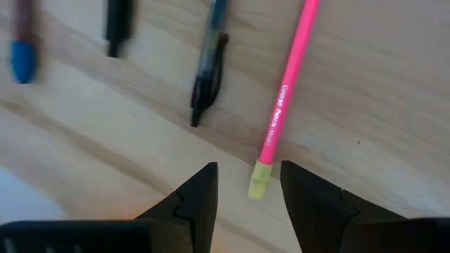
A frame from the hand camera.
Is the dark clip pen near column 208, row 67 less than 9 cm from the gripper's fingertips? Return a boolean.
True
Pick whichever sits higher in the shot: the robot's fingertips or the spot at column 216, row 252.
The robot's fingertips.
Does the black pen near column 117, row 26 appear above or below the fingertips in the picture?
Above.
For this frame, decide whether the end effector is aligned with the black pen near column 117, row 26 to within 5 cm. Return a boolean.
False
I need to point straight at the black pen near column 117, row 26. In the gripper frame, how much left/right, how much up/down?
Left: 7.4 cm / up: 6.7 cm.
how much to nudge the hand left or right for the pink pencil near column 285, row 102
Right: 2.4 cm.
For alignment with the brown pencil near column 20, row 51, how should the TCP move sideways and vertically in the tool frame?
Left: 13.6 cm / up: 5.3 cm.
